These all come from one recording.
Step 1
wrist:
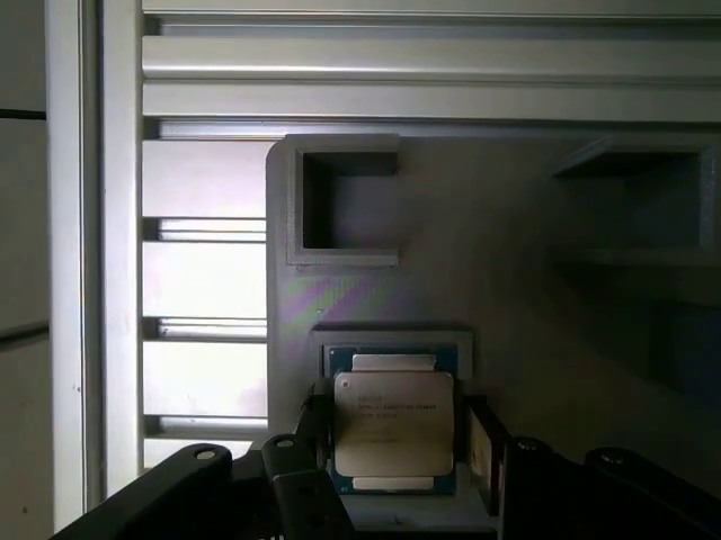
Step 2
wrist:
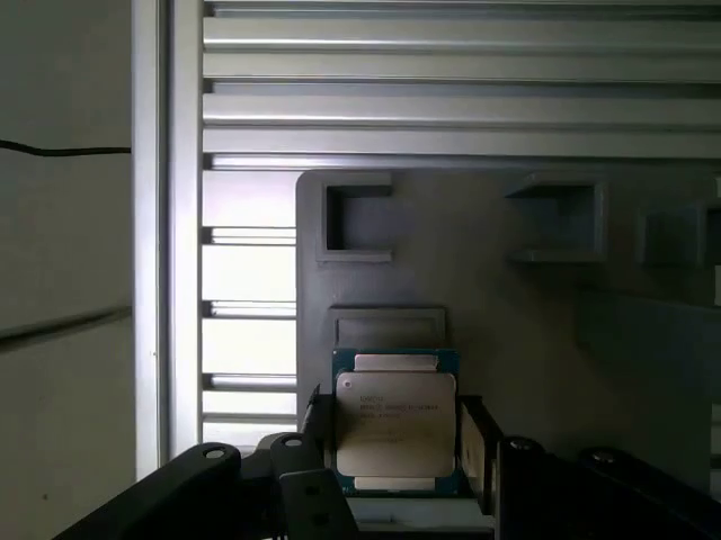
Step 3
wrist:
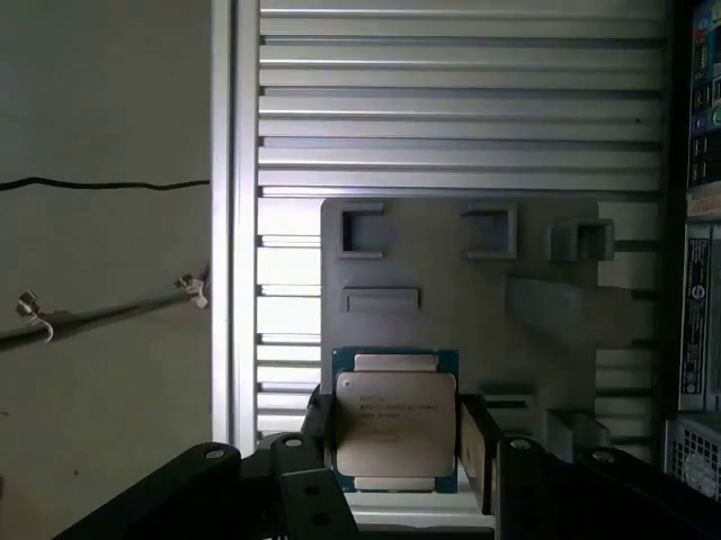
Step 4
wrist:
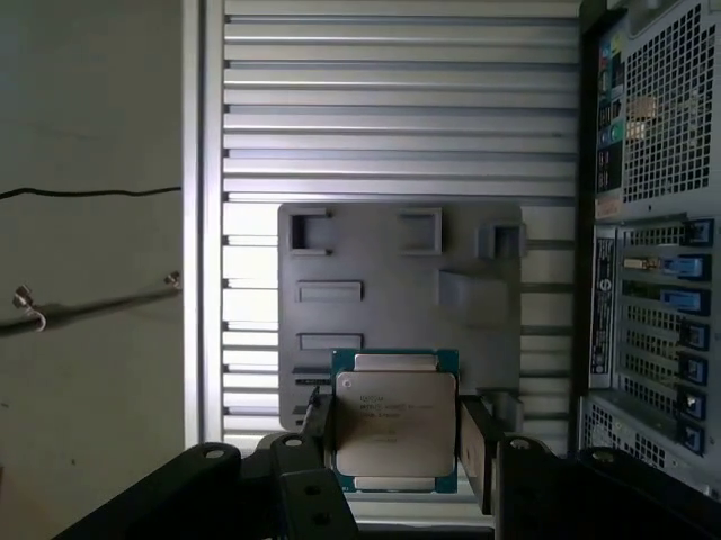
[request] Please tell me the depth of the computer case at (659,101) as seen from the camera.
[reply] About 29.8 centimeters.
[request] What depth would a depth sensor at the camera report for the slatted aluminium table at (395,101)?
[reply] It's 39.8 centimeters away.
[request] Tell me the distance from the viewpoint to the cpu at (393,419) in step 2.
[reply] Looks like 15.6 centimeters.
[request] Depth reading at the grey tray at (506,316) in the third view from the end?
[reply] The camera is 23.0 centimeters from the grey tray at (506,316) in the third view from the end.
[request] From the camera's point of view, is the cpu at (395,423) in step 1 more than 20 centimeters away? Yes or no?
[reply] no
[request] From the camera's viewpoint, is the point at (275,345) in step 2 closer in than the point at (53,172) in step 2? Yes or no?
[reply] yes
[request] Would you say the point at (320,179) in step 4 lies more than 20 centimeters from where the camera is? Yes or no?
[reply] yes
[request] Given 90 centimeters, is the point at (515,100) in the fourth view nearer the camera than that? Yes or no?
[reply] yes
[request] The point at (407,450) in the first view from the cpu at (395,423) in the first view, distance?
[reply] Approximately 1.1 centimeters.
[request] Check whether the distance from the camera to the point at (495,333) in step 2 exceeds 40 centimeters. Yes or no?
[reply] no
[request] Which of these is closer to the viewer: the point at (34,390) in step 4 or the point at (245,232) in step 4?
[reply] Going with the point at (245,232) in step 4.
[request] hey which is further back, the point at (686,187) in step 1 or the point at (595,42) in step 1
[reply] The point at (595,42) in step 1 is the farther one.
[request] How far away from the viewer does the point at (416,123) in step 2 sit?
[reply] About 23.4 centimeters.
